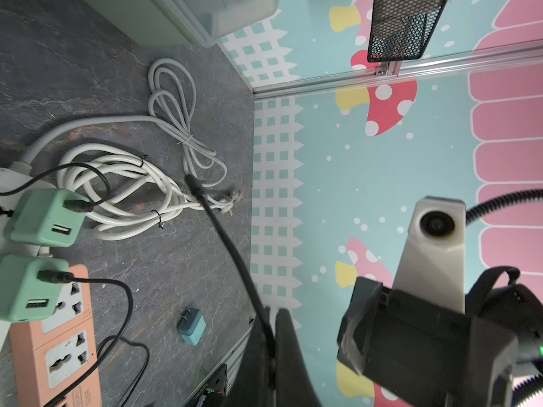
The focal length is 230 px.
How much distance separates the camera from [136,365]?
327 mm

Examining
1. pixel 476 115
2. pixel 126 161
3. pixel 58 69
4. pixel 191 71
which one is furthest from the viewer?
pixel 476 115

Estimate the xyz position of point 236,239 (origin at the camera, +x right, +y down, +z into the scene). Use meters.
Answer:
(-0.097, 0.093, 0.629)

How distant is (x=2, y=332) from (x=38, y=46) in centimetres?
24.2

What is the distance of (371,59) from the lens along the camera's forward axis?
394 mm

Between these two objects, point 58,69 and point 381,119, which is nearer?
point 58,69

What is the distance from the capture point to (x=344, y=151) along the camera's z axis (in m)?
0.720

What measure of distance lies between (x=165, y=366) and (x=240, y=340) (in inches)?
12.07

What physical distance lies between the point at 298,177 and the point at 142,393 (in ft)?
2.005

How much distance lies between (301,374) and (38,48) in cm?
33.9

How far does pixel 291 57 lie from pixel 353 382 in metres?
0.892

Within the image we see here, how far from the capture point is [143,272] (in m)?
0.339

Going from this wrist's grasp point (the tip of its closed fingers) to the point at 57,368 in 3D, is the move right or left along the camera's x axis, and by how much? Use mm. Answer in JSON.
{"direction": "left", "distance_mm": 197}

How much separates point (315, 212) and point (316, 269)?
0.548ft

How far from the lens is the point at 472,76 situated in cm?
62.6

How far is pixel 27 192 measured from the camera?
0.185 meters

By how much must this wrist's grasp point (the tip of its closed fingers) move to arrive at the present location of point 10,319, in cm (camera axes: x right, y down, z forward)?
(-17.2, 2.3, 5.4)

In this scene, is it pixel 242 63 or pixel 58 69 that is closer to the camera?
pixel 58 69

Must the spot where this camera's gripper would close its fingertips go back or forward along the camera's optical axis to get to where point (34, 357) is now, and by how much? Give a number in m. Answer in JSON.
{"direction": "forward", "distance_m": 0.100}

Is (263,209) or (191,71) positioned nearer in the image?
(191,71)

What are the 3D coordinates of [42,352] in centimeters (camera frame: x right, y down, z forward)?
(-20.0, 12.2, 20.1)

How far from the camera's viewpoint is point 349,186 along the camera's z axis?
70.6 centimetres

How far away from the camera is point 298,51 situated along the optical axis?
2.065 ft

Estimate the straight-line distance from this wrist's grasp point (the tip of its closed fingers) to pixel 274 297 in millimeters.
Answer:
698

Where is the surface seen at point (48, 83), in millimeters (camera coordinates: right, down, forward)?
(-226, -113, 226)

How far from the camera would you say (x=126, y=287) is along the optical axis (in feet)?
0.905

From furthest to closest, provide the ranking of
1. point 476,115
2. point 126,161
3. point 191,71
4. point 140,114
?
point 476,115 → point 191,71 → point 140,114 → point 126,161
